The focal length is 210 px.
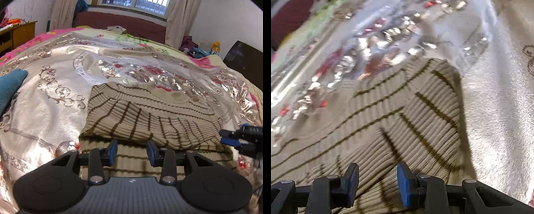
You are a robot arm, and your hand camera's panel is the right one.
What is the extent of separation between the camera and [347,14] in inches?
25.32

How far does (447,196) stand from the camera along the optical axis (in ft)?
0.277

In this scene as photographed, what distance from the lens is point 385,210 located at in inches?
6.45

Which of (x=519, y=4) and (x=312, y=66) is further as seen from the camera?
(x=312, y=66)

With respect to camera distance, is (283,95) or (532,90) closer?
(532,90)

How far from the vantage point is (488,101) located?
17.7 cm

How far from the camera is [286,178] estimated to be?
27.5cm

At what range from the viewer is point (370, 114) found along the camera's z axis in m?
0.251

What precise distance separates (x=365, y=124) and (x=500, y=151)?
6.14 inches

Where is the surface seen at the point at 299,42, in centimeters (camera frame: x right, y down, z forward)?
(-51.4, -33.4, 93.4)

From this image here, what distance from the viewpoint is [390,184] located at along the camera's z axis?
0.582ft

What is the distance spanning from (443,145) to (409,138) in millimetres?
38

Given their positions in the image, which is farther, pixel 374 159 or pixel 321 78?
pixel 321 78

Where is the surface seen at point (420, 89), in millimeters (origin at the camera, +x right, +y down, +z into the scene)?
(19, -19, 224)

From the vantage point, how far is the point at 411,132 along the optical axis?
7.80 inches

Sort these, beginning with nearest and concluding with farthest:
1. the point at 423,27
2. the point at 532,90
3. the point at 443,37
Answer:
the point at 532,90 < the point at 443,37 < the point at 423,27

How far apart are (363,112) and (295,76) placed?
41.4 cm

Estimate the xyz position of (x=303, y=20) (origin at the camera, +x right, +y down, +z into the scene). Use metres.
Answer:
(-1.009, -0.927, 1.874)

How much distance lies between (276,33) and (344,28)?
1.950 meters

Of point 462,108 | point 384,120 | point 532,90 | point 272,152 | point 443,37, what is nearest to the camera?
point 532,90

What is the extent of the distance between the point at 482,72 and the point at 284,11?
2341 mm

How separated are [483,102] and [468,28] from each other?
0.115 metres

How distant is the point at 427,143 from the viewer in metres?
0.181
